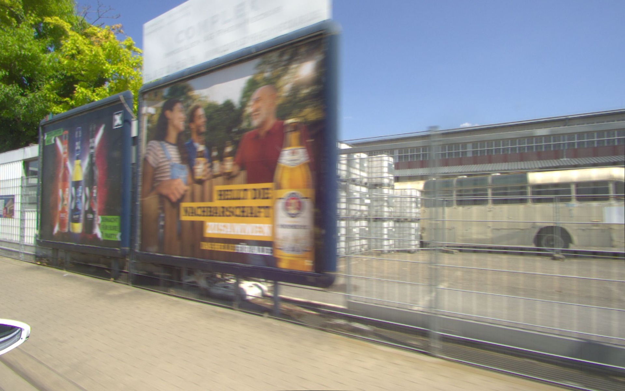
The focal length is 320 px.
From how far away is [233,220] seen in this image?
423 centimetres

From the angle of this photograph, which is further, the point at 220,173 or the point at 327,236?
the point at 220,173

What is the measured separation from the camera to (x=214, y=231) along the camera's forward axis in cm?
439

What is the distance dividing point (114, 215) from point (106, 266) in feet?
3.25

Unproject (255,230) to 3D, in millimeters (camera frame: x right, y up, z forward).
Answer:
(-725, -357, 4042)

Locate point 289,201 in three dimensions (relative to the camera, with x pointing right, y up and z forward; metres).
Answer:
(-0.28, 0.00, 3.76)

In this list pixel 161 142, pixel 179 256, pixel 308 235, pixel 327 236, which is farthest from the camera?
pixel 161 142

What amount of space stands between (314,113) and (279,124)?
0.49 meters

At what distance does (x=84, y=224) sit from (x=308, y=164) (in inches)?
212

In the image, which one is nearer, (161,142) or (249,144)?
(249,144)

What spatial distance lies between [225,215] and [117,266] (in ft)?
10.00

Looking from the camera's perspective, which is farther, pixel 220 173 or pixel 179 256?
pixel 179 256

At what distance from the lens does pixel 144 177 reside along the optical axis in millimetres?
5291

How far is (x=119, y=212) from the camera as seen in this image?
5.71 meters

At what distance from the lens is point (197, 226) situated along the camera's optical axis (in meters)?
4.57

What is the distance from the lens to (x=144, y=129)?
5348mm

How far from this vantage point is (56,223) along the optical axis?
23.0 feet

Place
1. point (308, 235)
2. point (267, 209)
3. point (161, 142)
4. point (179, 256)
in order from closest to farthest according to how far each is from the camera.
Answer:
point (308, 235) < point (267, 209) < point (179, 256) < point (161, 142)

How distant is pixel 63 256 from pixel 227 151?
597 cm

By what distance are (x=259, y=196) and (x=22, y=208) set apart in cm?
1001

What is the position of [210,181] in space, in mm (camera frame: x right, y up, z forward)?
(-1430, 264, 4457)

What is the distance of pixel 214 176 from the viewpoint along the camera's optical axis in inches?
174

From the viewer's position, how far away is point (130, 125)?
5.54m
